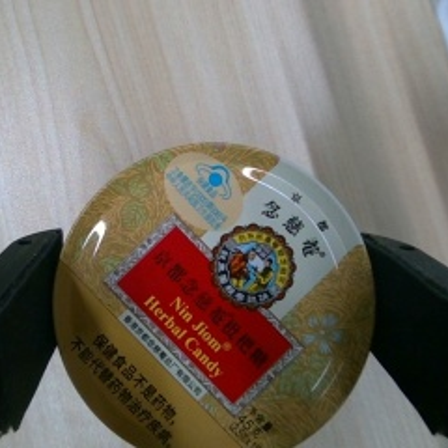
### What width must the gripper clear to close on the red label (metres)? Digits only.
0.012

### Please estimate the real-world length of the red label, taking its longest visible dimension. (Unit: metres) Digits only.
0.031

